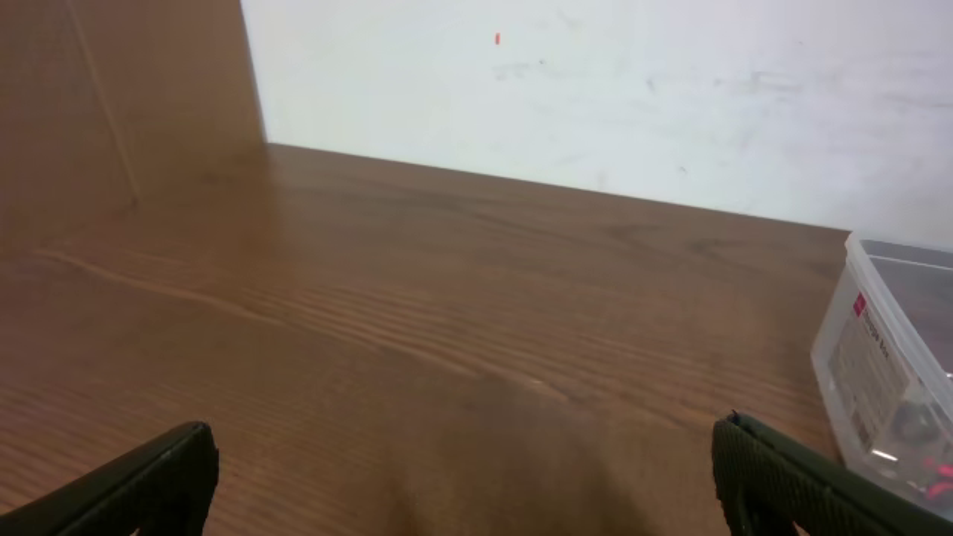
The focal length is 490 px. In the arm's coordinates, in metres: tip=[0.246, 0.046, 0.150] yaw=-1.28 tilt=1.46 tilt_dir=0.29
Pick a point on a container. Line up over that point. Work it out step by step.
Container: at (882, 355)
Where the gripper would land: below the picture
Offset right in the picture ~ 0.223 m
Offset up in the picture ~ 0.132 m
Picture right, in the arm's axes = (cos(yaw), sin(yaw)) = (cos(-1.28), sin(-1.28)) = (0.287, -0.958)
Picture up, in the arm's axes = (-sin(yaw), cos(yaw)) = (0.958, 0.287)
Move = offset right * picture right + offset up * picture up = 0.223 * (0.287, -0.958) + 0.132 * (0.958, 0.287) = (0.190, -0.176) m
New position = tip + move = (0.246, 0.046) + (0.190, -0.176) = (0.436, -0.130) m
Distance to move = sqrt(0.190**2 + (-0.176)**2) = 0.259 m
Lined up already (within 0.02 m)? 0.259 >= 0.02, so no
